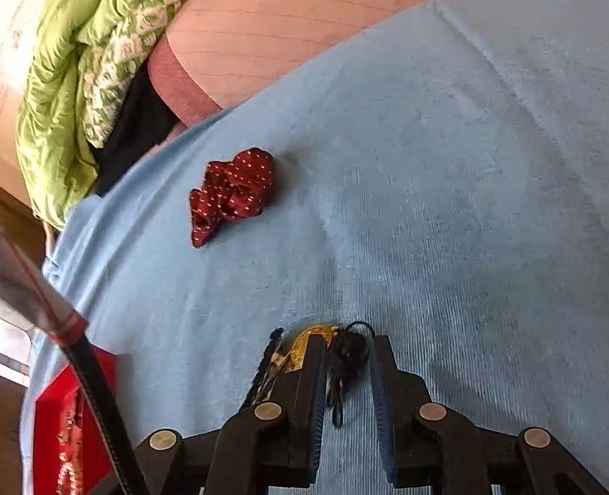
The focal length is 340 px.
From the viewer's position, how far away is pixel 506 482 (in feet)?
0.187

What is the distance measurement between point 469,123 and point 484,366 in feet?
0.468

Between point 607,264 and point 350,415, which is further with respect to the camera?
point 350,415

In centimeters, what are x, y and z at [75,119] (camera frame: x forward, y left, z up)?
(55.6, 48.1, 26.2)

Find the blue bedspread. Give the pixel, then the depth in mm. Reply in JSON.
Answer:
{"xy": [518, 206], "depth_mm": 137}

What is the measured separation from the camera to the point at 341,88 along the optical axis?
0.293 meters

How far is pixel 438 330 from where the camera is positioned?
0.446 feet

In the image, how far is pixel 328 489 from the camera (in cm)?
12.6

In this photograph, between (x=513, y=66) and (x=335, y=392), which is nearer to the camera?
(x=335, y=392)

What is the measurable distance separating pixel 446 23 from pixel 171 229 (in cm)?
35.1

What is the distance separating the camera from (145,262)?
1.199ft

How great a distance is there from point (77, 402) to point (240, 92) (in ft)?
1.542

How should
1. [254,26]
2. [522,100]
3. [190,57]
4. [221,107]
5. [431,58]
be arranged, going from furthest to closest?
1. [221,107]
2. [190,57]
3. [254,26]
4. [431,58]
5. [522,100]

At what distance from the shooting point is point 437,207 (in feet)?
0.549

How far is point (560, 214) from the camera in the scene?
122 millimetres

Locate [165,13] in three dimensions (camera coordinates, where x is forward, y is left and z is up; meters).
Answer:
(0.402, 0.224, 0.354)

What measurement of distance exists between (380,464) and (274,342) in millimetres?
87

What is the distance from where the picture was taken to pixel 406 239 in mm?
170
